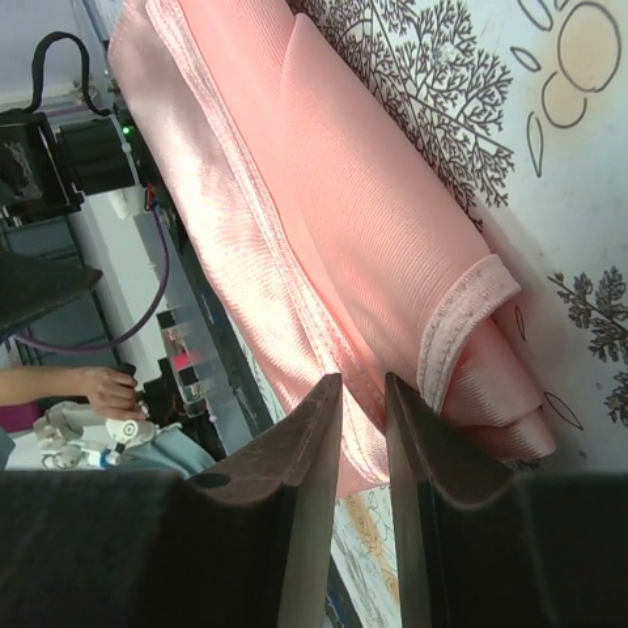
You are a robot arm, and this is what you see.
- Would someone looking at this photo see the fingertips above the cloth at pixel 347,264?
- Nope.
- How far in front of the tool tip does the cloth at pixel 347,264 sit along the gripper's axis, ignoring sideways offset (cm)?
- 1.2 cm.
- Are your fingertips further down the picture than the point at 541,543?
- Nope.
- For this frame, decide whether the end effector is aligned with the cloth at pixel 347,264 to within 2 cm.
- Nope.
